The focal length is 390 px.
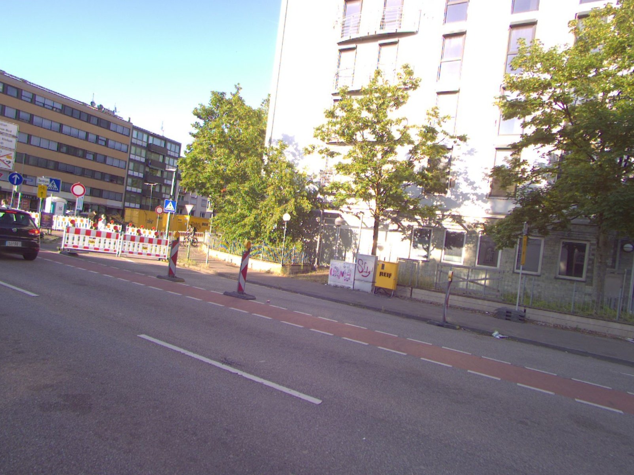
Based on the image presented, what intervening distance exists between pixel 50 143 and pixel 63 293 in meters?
63.1

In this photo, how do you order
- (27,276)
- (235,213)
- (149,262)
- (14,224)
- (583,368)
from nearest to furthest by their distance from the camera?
(583,368)
(27,276)
(14,224)
(149,262)
(235,213)

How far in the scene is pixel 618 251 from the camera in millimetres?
16173

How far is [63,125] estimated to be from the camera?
5947cm

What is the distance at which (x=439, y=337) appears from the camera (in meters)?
8.79

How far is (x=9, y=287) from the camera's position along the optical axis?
7.41 meters

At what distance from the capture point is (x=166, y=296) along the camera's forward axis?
895 centimetres

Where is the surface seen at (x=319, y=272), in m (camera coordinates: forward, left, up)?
(19.84, -0.12, -1.70)

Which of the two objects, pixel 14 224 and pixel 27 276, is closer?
pixel 27 276

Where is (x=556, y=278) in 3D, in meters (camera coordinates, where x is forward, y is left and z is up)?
(17.19, -10.32, -1.73)

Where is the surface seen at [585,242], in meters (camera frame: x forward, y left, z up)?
(16.87, -11.34, -0.23)

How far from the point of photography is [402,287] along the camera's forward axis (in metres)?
14.7

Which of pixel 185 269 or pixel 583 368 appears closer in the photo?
pixel 583 368

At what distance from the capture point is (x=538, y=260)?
17.6m

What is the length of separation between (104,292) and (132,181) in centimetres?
7341

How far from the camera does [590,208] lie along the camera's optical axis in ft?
38.5

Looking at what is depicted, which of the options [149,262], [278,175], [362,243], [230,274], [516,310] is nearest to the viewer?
[516,310]

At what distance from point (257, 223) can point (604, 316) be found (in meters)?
13.9

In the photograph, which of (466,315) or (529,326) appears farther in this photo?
(466,315)

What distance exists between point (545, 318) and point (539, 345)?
3064 millimetres

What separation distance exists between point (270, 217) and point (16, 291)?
1270 centimetres

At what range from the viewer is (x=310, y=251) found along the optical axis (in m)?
22.7

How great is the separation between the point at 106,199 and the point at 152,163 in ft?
37.0
